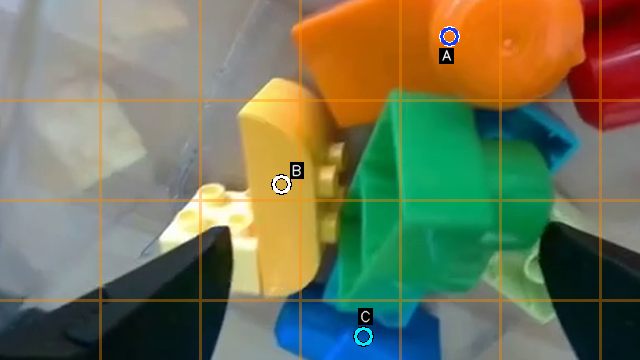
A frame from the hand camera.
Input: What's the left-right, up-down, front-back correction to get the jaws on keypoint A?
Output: 0.6cm right, 4.9cm up and 0.9cm back
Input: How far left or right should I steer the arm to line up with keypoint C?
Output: 0.8cm left
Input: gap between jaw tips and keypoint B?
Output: approximately 4.2cm
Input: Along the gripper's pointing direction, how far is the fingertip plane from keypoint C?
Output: approximately 3.3cm
